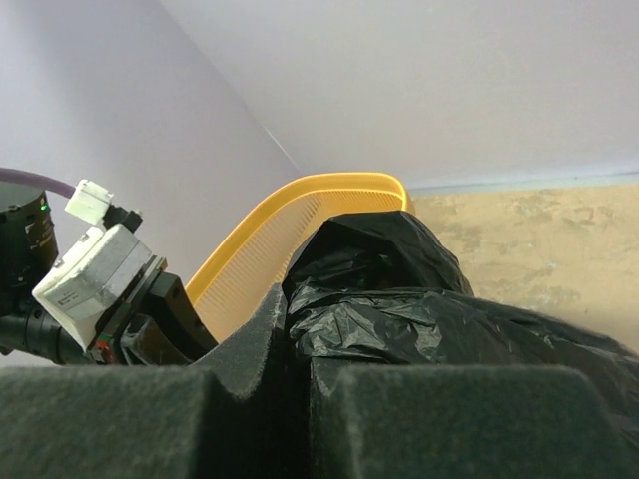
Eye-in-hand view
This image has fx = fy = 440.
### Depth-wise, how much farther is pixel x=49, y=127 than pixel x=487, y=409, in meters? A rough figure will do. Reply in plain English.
That's about 0.68 meters.

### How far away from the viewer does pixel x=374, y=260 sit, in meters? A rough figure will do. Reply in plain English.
I'd say 0.13 meters.

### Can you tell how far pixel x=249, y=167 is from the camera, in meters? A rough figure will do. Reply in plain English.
Maybe 0.97 meters.

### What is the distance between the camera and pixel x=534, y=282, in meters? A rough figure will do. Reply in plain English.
It's roughly 0.59 meters from the lens.

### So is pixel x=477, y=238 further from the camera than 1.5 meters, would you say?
No

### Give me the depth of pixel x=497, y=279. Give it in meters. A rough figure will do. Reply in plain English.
0.62 meters from the camera.

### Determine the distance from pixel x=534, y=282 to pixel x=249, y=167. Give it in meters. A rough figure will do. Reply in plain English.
About 0.63 meters, straight-line.

